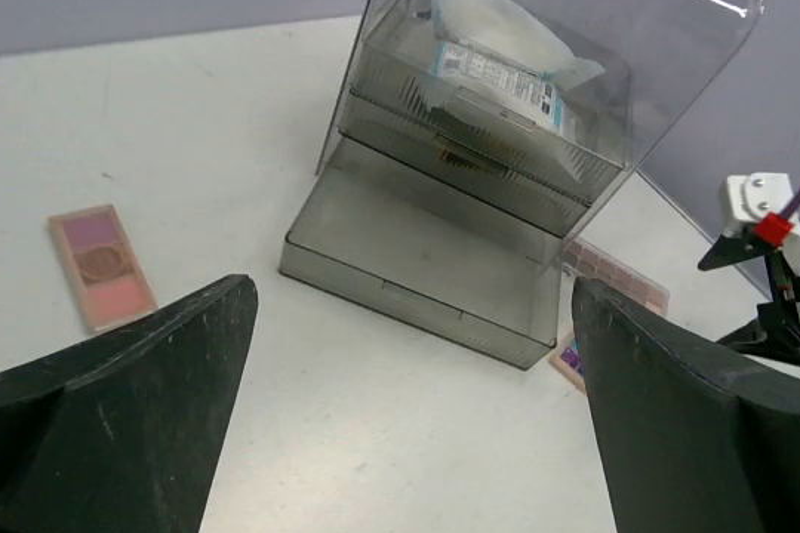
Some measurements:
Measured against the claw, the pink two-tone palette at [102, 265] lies left.
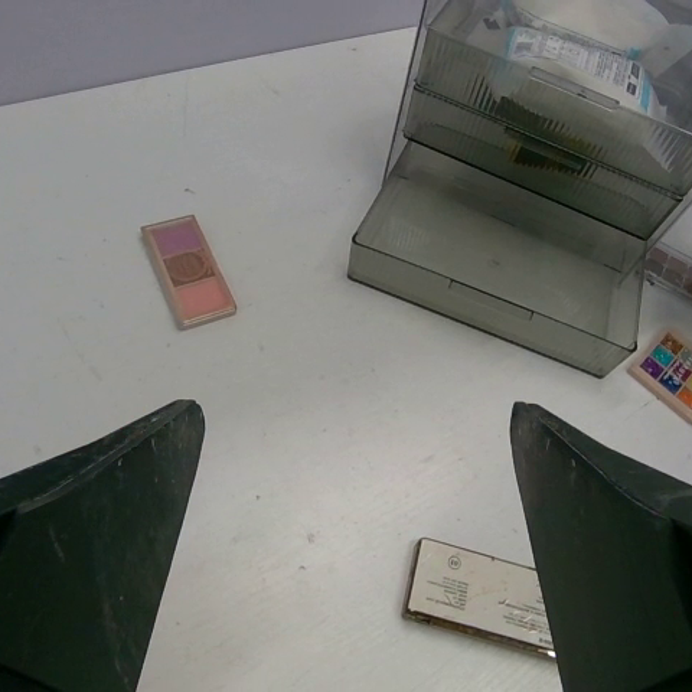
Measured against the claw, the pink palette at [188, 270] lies left.
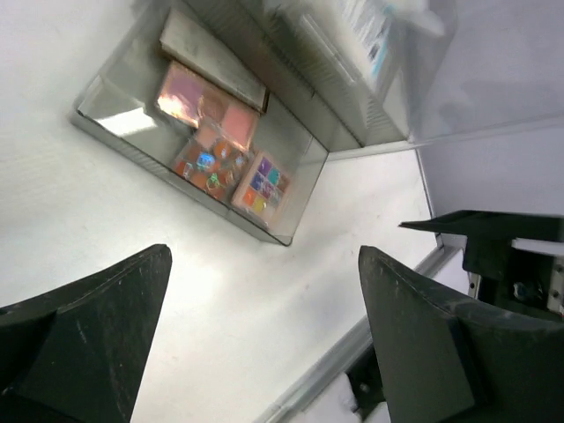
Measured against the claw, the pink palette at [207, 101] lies left.
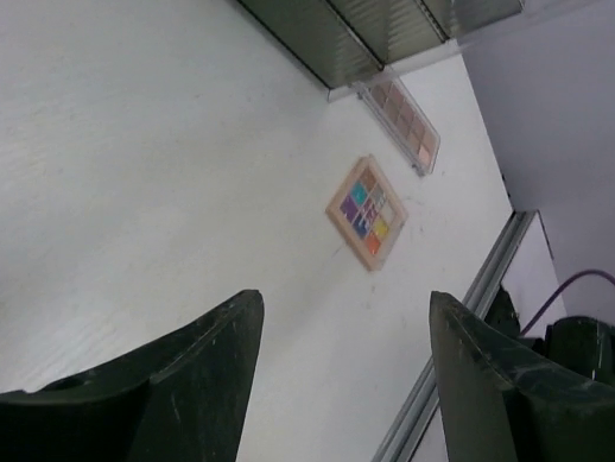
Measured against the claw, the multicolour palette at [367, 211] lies right.
